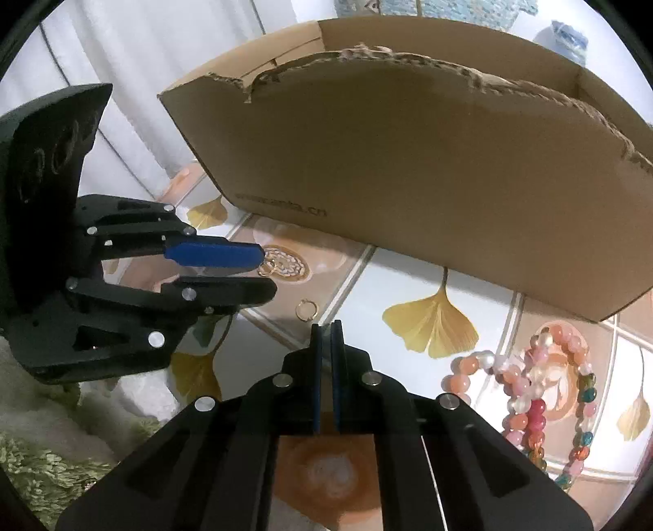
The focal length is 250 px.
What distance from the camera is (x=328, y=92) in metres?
0.068

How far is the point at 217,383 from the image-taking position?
127 mm

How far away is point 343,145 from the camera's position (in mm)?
88

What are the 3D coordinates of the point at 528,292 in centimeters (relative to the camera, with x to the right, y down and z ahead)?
(11.5, 1.2, 10.6)

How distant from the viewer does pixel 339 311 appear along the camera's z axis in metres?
0.134

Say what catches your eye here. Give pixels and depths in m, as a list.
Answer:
- open cardboard box (408, 172): 0.086 m

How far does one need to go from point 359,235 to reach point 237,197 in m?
0.095

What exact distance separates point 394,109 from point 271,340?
0.405 feet

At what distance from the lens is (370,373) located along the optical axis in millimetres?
83

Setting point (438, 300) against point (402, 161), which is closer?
point (402, 161)

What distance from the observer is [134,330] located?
7.6cm

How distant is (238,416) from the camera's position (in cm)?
6.2

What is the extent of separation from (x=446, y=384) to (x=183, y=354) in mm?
155

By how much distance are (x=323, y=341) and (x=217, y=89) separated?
0.133m

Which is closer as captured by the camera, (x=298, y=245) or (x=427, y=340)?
(x=427, y=340)

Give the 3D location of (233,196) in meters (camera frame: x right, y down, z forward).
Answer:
(-0.066, -0.055, 0.173)

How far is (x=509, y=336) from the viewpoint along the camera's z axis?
103 millimetres

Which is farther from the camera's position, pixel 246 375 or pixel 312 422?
pixel 246 375
